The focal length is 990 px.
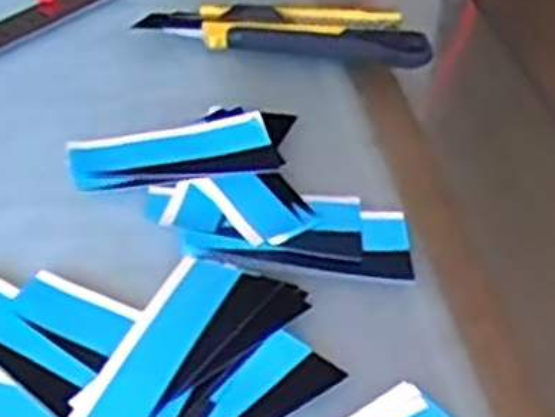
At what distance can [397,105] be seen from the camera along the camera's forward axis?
0.539 metres

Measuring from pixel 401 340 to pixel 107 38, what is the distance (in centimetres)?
27.6

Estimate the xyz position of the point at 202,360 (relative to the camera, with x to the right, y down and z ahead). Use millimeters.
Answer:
(-30, 60, 388)

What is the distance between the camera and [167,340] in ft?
1.298

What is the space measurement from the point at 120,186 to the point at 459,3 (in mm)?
833

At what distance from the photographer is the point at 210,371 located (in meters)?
0.385

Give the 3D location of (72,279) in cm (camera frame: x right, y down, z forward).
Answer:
(-9.0, 3.1, 42.9)

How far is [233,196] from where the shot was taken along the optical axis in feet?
1.527

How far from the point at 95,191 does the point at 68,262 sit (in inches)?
1.77

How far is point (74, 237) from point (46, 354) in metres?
0.075

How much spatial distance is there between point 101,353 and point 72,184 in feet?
0.368

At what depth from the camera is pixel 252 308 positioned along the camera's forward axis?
0.413 meters

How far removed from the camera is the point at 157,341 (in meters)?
0.395

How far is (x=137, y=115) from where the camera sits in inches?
20.34

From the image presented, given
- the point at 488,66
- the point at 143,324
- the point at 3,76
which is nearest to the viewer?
the point at 143,324

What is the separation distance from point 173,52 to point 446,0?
714 mm

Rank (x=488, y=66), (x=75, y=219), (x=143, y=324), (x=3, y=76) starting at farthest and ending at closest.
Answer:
(x=488, y=66)
(x=3, y=76)
(x=75, y=219)
(x=143, y=324)

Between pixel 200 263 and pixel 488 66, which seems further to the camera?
pixel 488 66

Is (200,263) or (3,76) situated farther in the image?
(3,76)

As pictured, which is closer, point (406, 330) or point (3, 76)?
point (406, 330)

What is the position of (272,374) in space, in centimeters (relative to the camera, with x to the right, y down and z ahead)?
(-0.2, 6.6, 39.0)

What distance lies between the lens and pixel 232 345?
39.5 centimetres

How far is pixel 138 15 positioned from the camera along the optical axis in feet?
2.007
